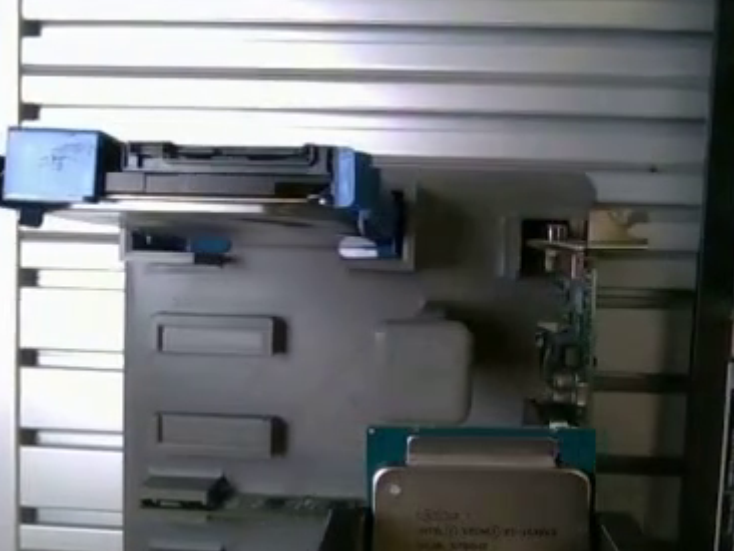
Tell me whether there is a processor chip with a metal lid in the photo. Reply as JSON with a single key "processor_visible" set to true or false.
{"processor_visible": true}
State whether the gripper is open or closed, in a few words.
Closed, holding a processor chip
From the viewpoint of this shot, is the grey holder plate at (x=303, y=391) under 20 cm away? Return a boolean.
False
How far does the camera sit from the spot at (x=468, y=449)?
Approximately 14.0 cm.
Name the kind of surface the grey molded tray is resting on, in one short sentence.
The grey tray is resting on a slatted, silvery metal surface.
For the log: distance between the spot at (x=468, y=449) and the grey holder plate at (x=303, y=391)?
Approximately 22.9 cm.
